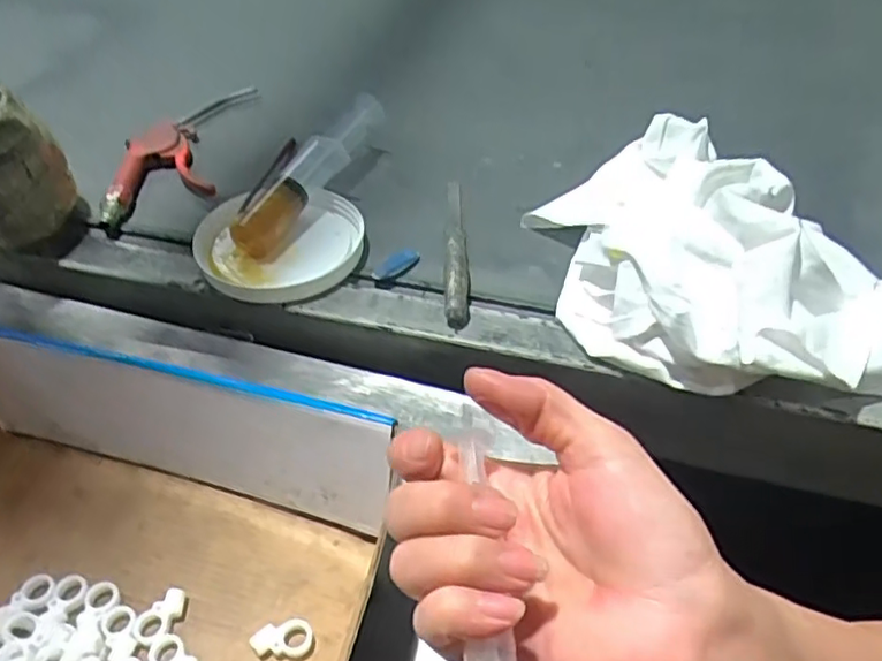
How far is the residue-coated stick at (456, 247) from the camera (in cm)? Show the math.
Edge pixels: (457, 183), (456, 331)
Actual size ≈ 11.3 cm
Apparent size = √((457 - 456)² + (331 - 183)²) = 148 px
Focal length ≈ 720 px
Distance = focal length × actual size / apparent size = 720 × 11.3 / 148 = 55.0 cm
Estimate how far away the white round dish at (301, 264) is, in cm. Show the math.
Edge pixels: (192, 254), (365, 242)
Actual size ≈ 13.2 cm
Apparent size = √((365 - 192)² + (254 - 242)²) = 173 px
Distance = focal length × actual size / apparent size = 720 × 13.2 / 173 = 54.9 cm
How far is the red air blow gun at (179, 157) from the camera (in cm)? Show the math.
Edge pixels: (108, 235), (257, 89)
Actual size ≈ 18.6 cm
Apparent size = √((257 - 108)² + (235 - 89)²) = 209 px
Distance = focal length × actual size / apparent size = 720 × 18.6 / 209 = 64.1 cm
